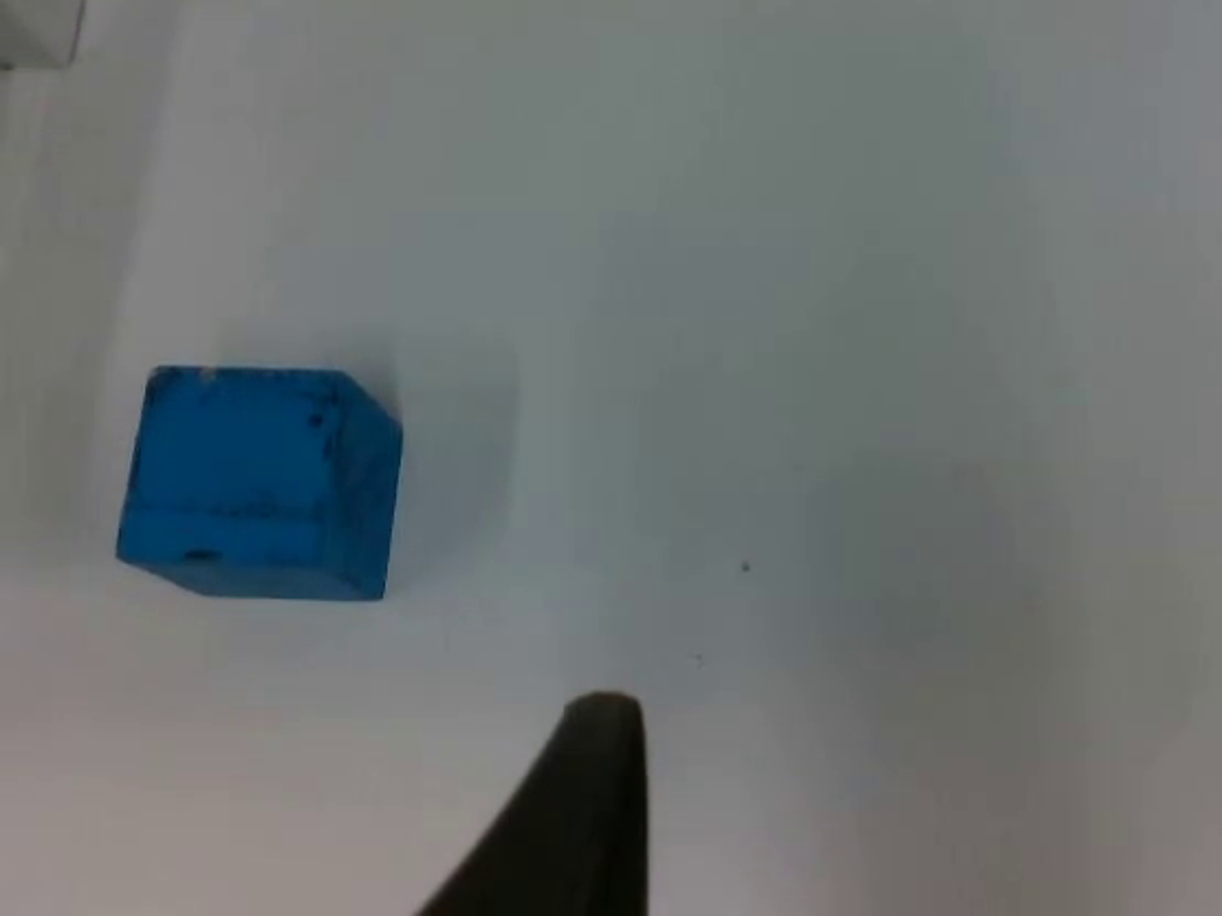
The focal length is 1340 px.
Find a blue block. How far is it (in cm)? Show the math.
Position in the image: (260, 485)
Opposite edges: (130, 478), (395, 487)
Apparent size = √((395 − 130)² + (487 − 478)²) = 265 px
Actual size ≈ 6.6 cm
Distance = focal length × actual size ÷ apparent size = 1340 × 6.6 ÷ 265 = 33.4 cm
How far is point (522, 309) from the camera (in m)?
0.390
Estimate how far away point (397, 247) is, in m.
0.400
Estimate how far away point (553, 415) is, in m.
0.379
